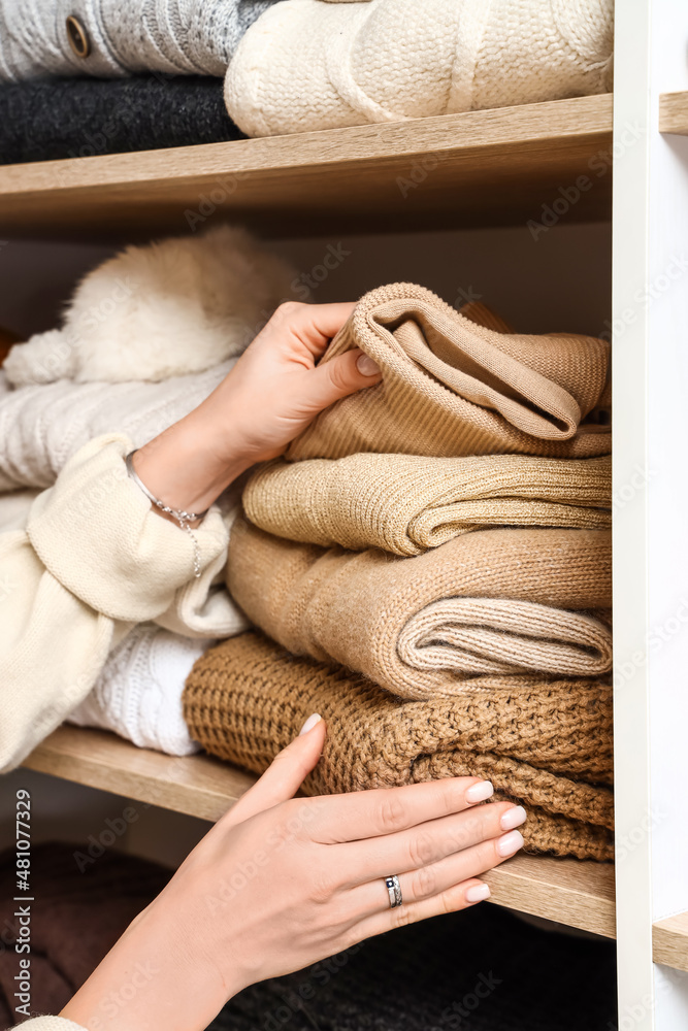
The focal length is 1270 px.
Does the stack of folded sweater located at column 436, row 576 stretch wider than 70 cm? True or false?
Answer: False.
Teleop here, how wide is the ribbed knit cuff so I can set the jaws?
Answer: Roughly 11.0 cm.
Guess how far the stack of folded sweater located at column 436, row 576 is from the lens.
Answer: Roughly 73.8 cm.
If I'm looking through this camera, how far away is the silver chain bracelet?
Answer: Roughly 88.2 cm.
